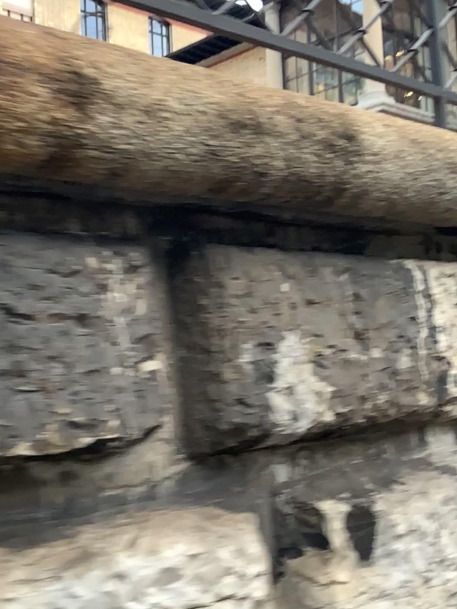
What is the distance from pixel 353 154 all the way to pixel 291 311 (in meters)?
0.29

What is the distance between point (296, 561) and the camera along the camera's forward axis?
1418 mm

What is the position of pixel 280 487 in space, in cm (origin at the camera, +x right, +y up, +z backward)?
(9, -32, -142)

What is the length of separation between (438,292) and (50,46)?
1.09 m

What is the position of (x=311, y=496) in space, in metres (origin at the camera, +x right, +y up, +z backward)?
(0.14, -0.33, -1.45)

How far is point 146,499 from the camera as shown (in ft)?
4.05

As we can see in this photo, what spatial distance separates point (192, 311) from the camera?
1306 millimetres

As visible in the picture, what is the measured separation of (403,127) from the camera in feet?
5.05

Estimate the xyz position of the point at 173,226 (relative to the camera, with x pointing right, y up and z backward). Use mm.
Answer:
(-92, 128, -1355)

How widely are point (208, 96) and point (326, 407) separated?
60 cm

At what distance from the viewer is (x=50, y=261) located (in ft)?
3.55

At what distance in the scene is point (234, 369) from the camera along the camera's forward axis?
1.31m

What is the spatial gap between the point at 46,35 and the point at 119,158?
183 mm

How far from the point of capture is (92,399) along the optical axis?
1.10 meters

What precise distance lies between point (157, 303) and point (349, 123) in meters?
0.48

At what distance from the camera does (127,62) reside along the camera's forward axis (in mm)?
1054

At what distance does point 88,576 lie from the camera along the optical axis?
41.4 inches
